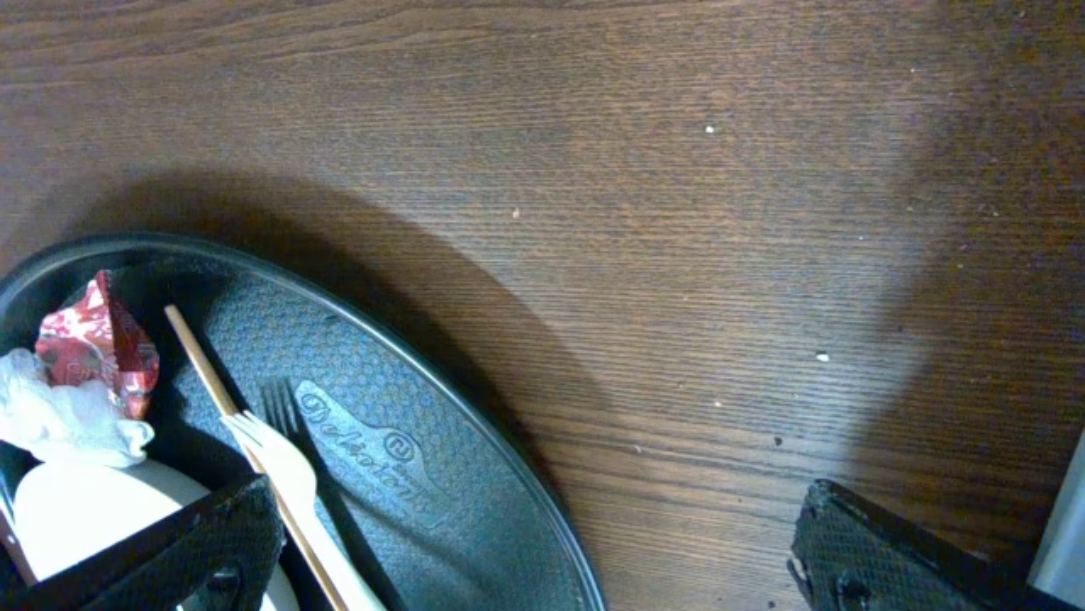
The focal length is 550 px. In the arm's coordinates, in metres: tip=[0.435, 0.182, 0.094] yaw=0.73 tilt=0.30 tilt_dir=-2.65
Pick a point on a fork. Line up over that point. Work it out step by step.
Fork: pixel (292, 474)
Going straight down, the gripper lands at: (626, 305)
Error right in the picture ≈ -0.147 m
Error up in the picture ≈ -0.099 m
Picture right, in the arm's axes = (cos(yaw), sin(yaw)) = (cos(0.73), sin(0.73)) = (0.745, 0.667)
Picture up, in the arm's axes = (-sin(yaw), cos(yaw)) = (-0.667, 0.745)
Move = error right × picture right + error up × picture up = -0.147 × (0.745, 0.667) + (-0.099) × (-0.667, 0.745) = (-0.043, -0.172) m
New position = tip + move = (0.435, 0.182) + (-0.043, -0.172) = (0.392, 0.010) m
Length of the move = √((-0.043)² + (-0.172)²) = 0.177 m
Lined up already (within 0.02 m)? 0.177 ≥ 0.02, so no
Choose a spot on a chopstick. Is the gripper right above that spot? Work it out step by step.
Chopstick: pixel (190, 345)
Going straight down, the gripper lands at: (626, 305)
Error right in the picture ≈ -0.190 m
Error up in the picture ≈ -0.039 m
Picture right, in the arm's axes = (cos(yaw), sin(yaw)) = (cos(0.73), sin(0.73)) = (0.745, 0.667)
Picture up, in the arm's axes = (-sin(yaw), cos(yaw)) = (-0.667, 0.745)
Move = error right × picture right + error up × picture up = -0.190 × (0.745, 0.667) + (-0.039) × (-0.667, 0.745) = (-0.116, -0.156) m
New position = tip + move = (0.435, 0.182) + (-0.116, -0.156) = (0.319, 0.026) m
Length of the move = √((-0.116)² + (-0.156)²) = 0.194 m
Lined up (within 0.02 m)? 0.194 ≥ 0.02, so no
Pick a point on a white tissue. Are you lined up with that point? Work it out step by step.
White tissue: pixel (61, 421)
Going straight down, the gripper lands at: (626, 305)
Error right in the picture ≈ -0.243 m
Error up in the picture ≈ -0.071 m
Picture right, in the arm's axes = (cos(yaw), sin(yaw)) = (cos(0.73), sin(0.73)) = (0.745, 0.667)
Picture up, in the arm's axes = (-sin(yaw), cos(yaw)) = (-0.667, 0.745)
Move = error right × picture right + error up × picture up = -0.243 × (0.745, 0.667) + (-0.071) × (-0.667, 0.745) = (-0.134, -0.215) m
New position = tip + move = (0.435, 0.182) + (-0.134, -0.215) = (0.301, -0.033) m
Length of the move = √((-0.134)² + (-0.215)²) = 0.253 m
Lined up (within 0.02 m)? 0.253 ≥ 0.02, so no
